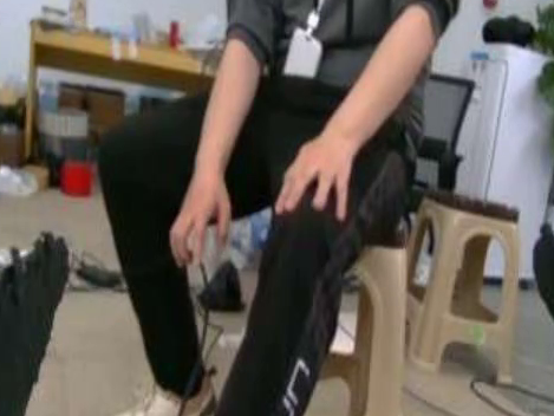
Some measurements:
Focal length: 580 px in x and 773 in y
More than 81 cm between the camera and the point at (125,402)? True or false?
True.
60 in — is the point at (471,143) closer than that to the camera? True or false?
False.
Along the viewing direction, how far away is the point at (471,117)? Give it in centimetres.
The point at (471,117) sits 328.2 cm from the camera.
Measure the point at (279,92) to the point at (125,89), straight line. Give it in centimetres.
As the crow flies, the point at (279,92) to the point at (125,89) is 361.0 cm.
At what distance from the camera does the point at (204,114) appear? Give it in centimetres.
The depth of the point at (204,114) is 113.3 cm.
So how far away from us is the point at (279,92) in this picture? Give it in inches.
The z-distance from the camera to the point at (279,92) is 45.2 in.
